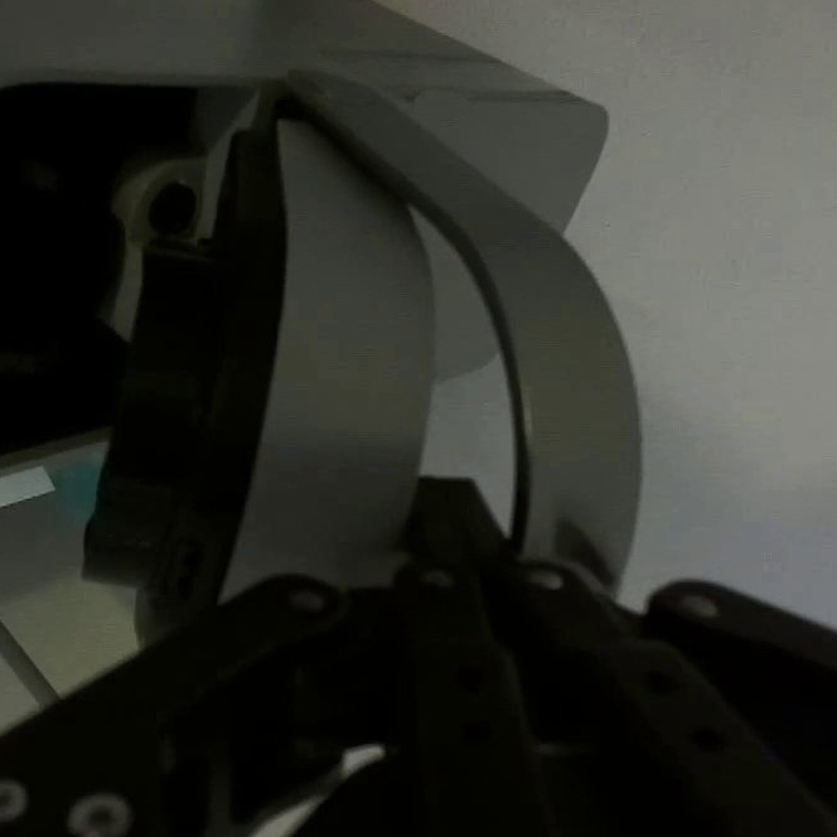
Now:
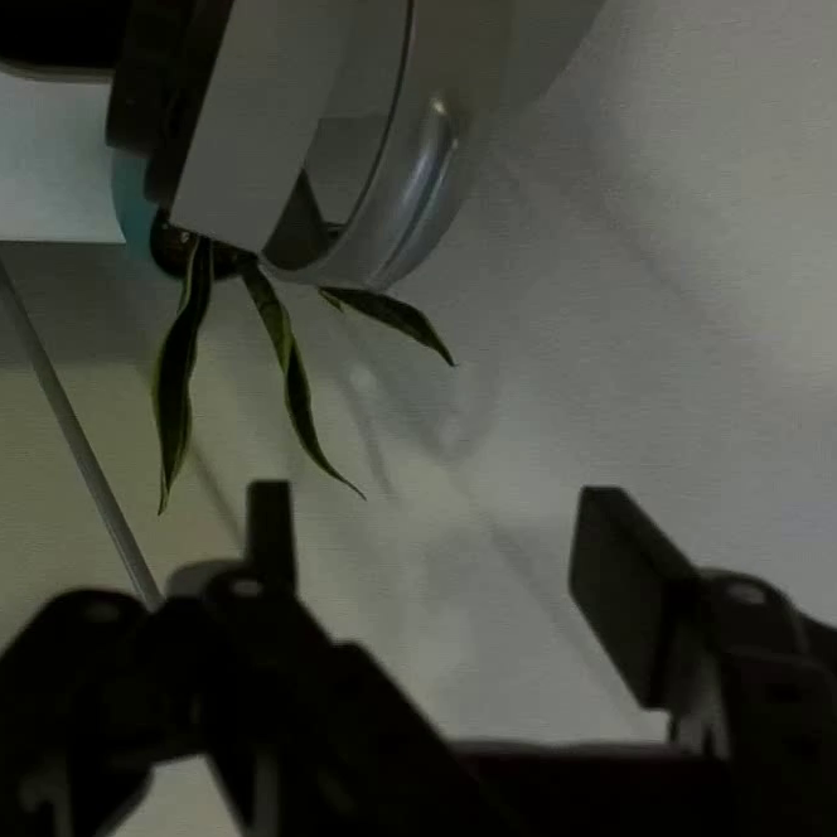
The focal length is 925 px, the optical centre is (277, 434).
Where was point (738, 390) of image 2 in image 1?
[743, 498]
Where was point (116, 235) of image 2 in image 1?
[54, 491]
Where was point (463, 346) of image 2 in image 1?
hidden
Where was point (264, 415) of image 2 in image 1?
hidden
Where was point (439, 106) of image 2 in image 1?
moved
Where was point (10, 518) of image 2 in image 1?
out of view
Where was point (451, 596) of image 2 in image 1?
hidden
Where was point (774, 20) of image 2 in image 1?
[669, 135]
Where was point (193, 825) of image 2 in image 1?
out of view
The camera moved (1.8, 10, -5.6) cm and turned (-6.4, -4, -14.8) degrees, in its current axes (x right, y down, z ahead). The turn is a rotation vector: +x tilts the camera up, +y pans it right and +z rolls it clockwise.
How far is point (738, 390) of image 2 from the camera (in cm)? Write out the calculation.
Match in image 1: (743, 498)
Lens distortion: small
Corrected for the turn = (743, 498) rotated by (6.4, 4, 14.8) degrees = (802, 525)
Parallax in y = 525 − 390 = 135 px
Pixels from centre = 525 − 434 = 91 px
Depth = (focal length × move down − pixels from centre × move ahead) / parallax = (925 × 10 − 91 × (-5.6)) / 135 = (9250 − (-509.6)) / 135 = 9759.6 / 135 = 72.3 cm
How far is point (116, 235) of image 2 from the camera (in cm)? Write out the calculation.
Match in image 1: (54, 491)
Lens distortion: small
Corrected for the turn = (54, 491) rotated by (6.4, 4, 14.8) degrees = (126, 339)
Parallax in y = 339 − 235 = 104 px
Pixels from centre = 339 − 434 = -95 px
Depth = (focal length × move down − pixels from centre × move ahead) / parallax = (925 × 10 − (-95) × (-5.6)) / 104 = (9250 − 532) / 104 = 8718 / 104 = 83.8 cm
